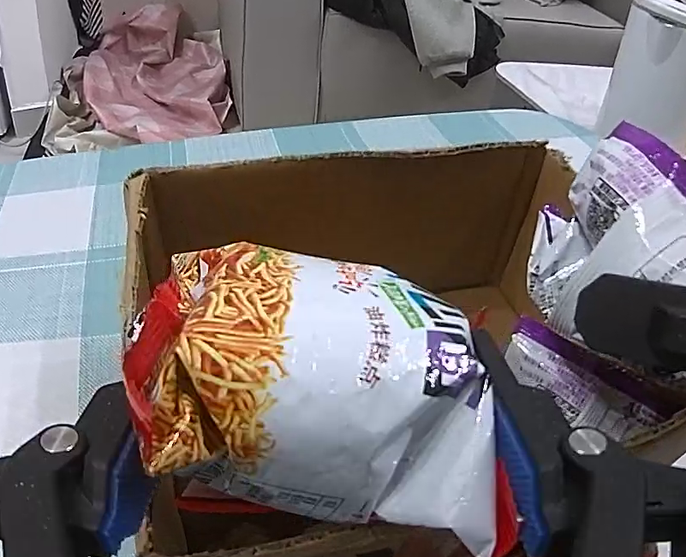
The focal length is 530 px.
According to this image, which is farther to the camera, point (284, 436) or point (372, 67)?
point (372, 67)

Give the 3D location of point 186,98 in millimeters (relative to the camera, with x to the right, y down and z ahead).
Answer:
(-492, -555, 1532)

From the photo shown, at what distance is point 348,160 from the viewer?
0.883 ft

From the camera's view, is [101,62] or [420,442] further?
[101,62]

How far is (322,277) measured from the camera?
99 millimetres

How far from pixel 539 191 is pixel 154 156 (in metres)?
0.370

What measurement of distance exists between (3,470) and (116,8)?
2.382 m

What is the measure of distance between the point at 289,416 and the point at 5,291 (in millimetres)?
362

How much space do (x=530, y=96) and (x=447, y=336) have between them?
899mm

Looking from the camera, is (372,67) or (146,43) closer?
(372,67)

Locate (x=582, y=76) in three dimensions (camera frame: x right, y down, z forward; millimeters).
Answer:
(575, -458, 1091)

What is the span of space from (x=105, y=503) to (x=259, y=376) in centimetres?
3.2

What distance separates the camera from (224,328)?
8.4 cm

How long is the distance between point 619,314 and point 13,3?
169.1 cm

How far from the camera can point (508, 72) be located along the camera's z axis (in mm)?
1010

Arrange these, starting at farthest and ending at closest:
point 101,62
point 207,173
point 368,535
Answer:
1. point 101,62
2. point 207,173
3. point 368,535

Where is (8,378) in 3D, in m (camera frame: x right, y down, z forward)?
(-0.217, 0.074, 0.293)

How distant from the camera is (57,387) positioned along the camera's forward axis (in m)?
0.296

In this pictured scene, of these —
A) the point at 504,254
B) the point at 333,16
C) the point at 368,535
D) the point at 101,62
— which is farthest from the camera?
the point at 101,62

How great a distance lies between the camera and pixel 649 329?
0.340 feet

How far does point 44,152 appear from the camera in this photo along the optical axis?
1.265m

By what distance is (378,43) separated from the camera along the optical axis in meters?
1.364

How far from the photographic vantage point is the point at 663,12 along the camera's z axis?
2.032ft
